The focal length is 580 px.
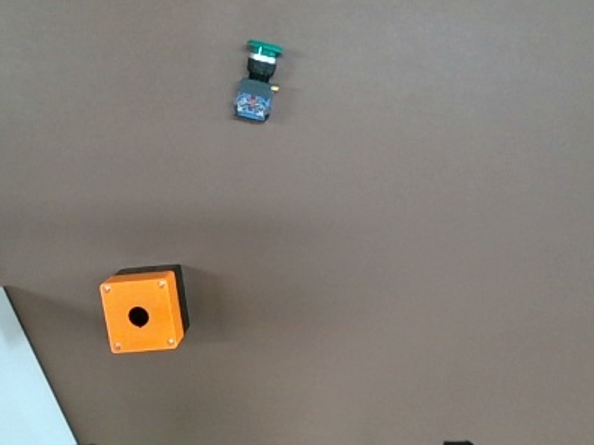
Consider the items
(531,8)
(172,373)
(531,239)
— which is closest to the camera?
(531,8)

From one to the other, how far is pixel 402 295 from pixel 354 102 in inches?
8.66

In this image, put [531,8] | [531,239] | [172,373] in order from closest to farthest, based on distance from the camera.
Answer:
[531,8] < [531,239] < [172,373]

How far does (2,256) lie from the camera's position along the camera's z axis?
2.204ft

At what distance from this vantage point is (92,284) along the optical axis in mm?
672

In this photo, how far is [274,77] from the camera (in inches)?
24.40

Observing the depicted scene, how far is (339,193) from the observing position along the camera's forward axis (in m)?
0.64

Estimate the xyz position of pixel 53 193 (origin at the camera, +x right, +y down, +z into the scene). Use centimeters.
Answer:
(-27.2, -3.2, 65.5)

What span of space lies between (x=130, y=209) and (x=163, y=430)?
27.3cm

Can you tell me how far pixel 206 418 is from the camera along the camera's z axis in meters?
0.70

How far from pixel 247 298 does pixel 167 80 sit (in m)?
0.25

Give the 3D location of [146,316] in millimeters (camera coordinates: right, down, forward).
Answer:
(-160, 100, 620)

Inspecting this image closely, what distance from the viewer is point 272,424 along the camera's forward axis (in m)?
0.69

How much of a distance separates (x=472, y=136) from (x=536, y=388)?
30.5 centimetres

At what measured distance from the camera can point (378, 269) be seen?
65.1 centimetres

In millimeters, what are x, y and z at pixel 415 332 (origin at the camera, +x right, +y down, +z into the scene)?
(137, 127, 662)

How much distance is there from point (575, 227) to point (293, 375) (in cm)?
35.8

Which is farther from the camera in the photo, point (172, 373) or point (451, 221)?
point (172, 373)

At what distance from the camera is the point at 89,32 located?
622mm

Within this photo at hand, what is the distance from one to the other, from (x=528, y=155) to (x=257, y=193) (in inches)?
11.60

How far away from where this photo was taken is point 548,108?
610mm

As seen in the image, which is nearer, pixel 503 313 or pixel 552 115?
pixel 552 115

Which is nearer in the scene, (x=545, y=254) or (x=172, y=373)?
(x=545, y=254)
